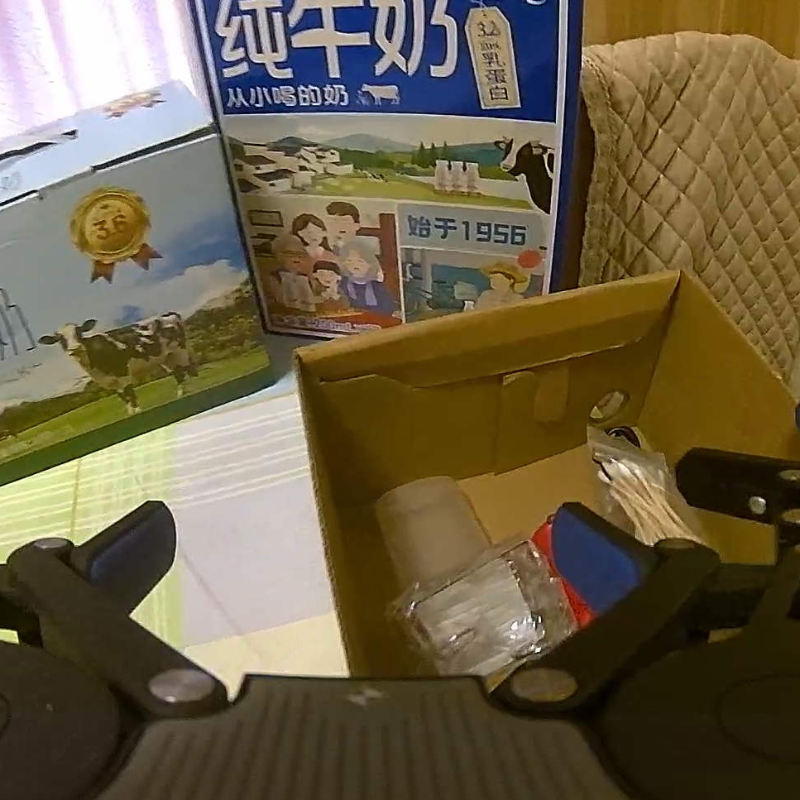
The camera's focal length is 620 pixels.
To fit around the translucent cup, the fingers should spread 5.5 centimeters.
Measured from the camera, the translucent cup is 32.2 centimeters away.
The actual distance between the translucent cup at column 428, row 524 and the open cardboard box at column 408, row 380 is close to 8.2 centimeters.
